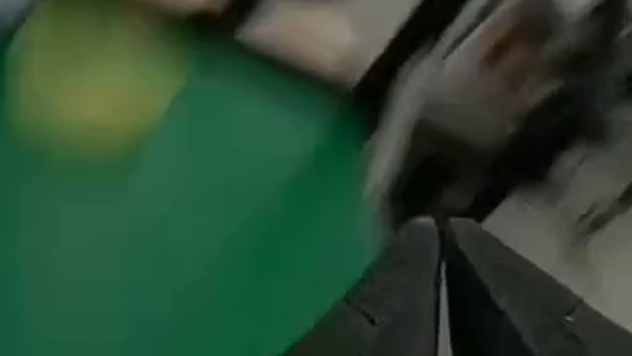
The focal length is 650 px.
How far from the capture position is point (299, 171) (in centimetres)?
57.4

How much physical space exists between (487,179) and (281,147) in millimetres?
340

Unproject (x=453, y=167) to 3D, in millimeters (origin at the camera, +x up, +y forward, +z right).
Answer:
(14, 806, 174)

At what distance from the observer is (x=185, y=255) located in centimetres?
44.8

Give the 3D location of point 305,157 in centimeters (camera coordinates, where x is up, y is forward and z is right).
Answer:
(2.0, 59.3, -0.9)

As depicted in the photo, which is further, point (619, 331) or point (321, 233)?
point (321, 233)

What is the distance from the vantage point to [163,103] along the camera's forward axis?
21.08 inches

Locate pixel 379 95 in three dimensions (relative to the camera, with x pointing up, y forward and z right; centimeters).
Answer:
(9.3, 71.5, 7.1)

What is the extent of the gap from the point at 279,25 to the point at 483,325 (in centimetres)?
62.9

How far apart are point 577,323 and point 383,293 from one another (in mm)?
22

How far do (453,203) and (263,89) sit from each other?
33.4 centimetres

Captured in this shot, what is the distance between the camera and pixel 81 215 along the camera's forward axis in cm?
42.6

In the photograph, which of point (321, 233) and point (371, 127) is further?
point (371, 127)

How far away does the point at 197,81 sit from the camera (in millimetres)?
579

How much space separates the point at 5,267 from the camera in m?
0.38

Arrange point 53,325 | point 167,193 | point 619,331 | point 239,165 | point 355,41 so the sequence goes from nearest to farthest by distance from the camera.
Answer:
1. point 619,331
2. point 53,325
3. point 167,193
4. point 239,165
5. point 355,41

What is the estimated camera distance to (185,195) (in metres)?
0.48

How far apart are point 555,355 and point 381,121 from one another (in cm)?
65.0

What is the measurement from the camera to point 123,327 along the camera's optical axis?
39.1cm

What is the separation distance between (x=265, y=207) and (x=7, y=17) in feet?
0.77

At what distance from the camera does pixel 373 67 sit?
0.70m

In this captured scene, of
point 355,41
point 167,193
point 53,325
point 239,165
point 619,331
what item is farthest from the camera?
point 355,41

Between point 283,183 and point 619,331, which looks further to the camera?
point 283,183
